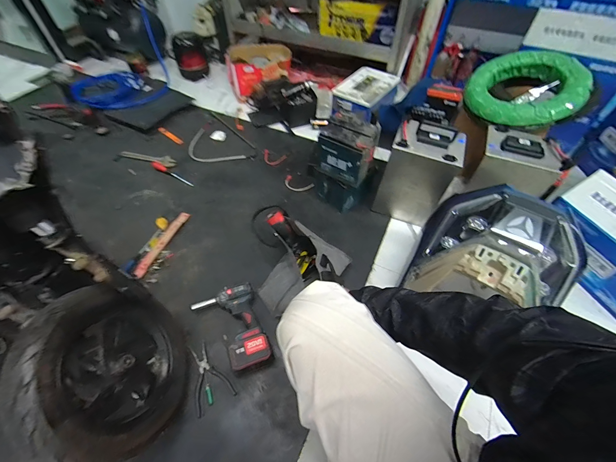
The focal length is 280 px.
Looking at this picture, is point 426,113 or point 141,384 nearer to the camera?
point 141,384

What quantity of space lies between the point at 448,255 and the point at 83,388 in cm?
94.4

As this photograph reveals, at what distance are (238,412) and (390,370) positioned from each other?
571 millimetres

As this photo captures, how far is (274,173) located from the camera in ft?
4.298

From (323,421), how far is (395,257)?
72.6 centimetres

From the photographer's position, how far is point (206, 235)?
108.6 centimetres

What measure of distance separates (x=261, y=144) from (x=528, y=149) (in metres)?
1.085

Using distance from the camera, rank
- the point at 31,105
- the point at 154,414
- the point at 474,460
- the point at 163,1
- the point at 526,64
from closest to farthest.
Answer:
the point at 474,460 → the point at 154,414 → the point at 526,64 → the point at 31,105 → the point at 163,1

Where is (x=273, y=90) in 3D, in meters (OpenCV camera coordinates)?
(-0.189, -0.762, 1.543)

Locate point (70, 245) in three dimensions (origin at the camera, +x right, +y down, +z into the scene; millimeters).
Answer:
(-486, 31, 581)

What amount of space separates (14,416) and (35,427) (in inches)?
1.56

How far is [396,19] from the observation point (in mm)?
1367

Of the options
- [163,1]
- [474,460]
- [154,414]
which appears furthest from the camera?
[163,1]

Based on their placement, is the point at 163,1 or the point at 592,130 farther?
the point at 163,1

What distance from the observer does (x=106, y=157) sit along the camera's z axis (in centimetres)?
133.7

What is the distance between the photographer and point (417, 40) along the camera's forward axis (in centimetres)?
149.1

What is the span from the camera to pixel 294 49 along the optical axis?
6.560 ft

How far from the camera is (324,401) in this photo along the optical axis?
0.372 meters

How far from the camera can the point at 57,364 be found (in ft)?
1.783

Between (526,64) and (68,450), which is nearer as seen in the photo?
(68,450)

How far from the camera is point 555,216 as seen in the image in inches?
28.60

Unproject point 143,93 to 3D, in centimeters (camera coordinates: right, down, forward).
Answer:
(-99.0, -82.4, 170.3)

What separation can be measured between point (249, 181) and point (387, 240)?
2.163ft
